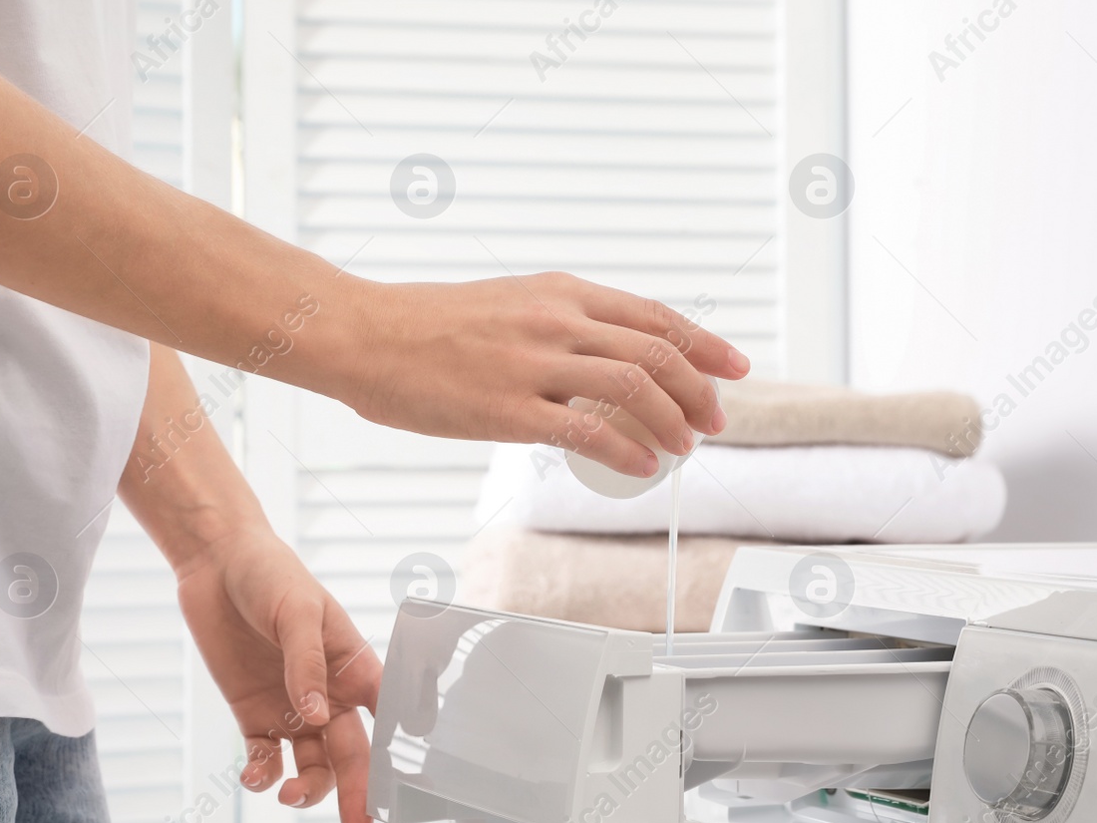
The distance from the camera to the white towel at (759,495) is 1.2 metres.
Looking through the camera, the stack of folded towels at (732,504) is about 1.2 metres away.
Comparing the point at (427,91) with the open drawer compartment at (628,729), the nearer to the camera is the open drawer compartment at (628,729).
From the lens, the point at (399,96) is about 1.6 metres away.
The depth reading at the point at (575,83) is 1.6 metres.
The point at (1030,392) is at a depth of 1.2 metres.
